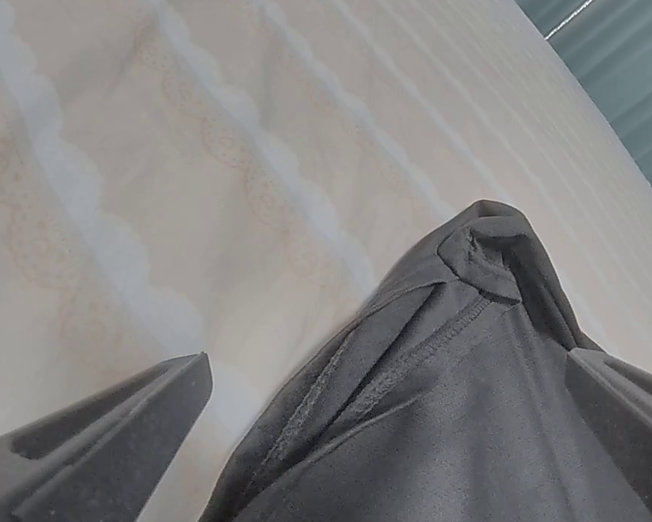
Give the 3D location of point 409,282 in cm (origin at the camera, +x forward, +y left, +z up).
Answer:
(17.5, -3.7, -1.0)

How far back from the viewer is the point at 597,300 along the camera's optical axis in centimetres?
30.1

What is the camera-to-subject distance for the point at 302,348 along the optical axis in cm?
14.2

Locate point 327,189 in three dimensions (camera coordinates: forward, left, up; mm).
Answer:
(178, 0, 32)

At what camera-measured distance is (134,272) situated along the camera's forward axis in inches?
4.70

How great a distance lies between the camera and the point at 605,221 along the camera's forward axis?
1.357 feet

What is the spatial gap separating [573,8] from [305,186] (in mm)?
1437

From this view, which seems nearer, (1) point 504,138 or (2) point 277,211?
(2) point 277,211

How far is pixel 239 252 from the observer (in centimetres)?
14.3

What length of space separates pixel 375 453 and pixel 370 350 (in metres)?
0.038

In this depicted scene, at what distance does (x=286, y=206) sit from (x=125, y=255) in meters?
0.066

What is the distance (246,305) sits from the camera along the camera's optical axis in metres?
0.137

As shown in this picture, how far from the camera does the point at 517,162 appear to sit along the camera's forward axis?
0.316 meters

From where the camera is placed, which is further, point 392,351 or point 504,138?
point 504,138

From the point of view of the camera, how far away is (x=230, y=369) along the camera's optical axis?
0.126 meters

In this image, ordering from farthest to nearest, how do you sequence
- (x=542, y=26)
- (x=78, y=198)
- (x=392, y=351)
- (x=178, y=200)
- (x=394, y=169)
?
1. (x=542, y=26)
2. (x=394, y=169)
3. (x=392, y=351)
4. (x=178, y=200)
5. (x=78, y=198)

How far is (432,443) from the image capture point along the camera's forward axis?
0.464ft

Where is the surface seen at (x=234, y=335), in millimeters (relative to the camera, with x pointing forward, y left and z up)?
(131, 30, -25)

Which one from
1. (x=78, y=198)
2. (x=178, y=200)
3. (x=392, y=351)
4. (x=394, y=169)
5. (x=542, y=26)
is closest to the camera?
(x=78, y=198)

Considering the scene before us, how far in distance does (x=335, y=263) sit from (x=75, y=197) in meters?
0.099

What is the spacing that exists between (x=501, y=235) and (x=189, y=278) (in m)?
0.158

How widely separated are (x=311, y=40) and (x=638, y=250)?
539 millimetres

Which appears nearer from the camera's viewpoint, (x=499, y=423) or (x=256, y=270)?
(x=256, y=270)
